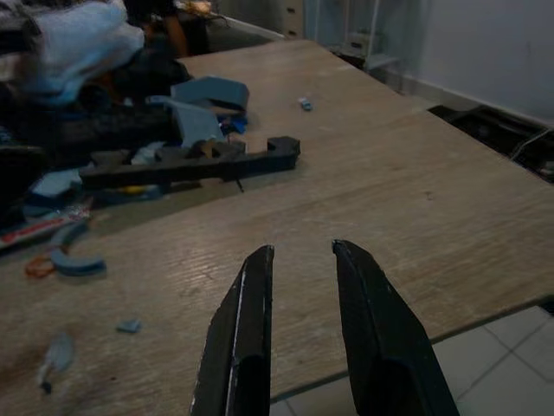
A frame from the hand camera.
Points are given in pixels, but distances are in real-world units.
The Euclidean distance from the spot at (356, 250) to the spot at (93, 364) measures 188 mm.
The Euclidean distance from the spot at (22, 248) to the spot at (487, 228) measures 377 mm.
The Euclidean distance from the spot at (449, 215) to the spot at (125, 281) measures 259 mm.
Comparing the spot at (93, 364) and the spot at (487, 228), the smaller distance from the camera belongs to the spot at (93, 364).
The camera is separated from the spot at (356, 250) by 100 mm.
